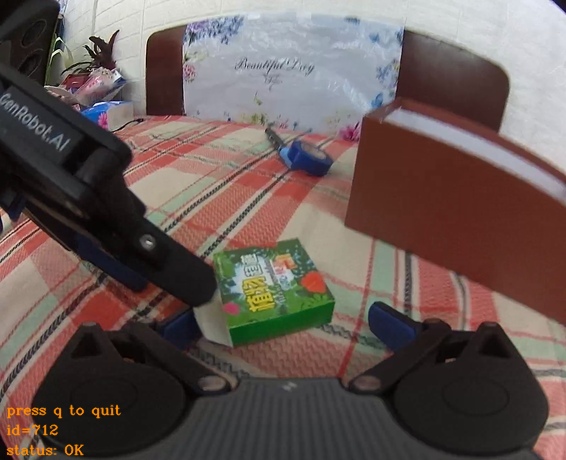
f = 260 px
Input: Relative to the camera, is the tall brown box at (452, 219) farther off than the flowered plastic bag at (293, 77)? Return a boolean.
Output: false
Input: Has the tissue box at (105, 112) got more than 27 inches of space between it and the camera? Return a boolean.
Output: false
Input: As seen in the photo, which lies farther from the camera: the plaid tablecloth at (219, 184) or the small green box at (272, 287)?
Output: the plaid tablecloth
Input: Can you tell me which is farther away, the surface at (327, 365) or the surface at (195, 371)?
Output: the surface at (327, 365)
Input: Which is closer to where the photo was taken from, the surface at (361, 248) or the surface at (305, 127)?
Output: the surface at (361, 248)
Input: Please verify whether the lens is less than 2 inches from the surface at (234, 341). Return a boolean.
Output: false
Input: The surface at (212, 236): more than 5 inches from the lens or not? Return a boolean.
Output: true
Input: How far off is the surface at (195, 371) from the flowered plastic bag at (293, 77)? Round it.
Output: 20 inches
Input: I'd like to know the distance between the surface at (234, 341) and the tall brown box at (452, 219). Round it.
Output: 7 inches
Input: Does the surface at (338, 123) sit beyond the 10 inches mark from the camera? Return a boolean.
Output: true
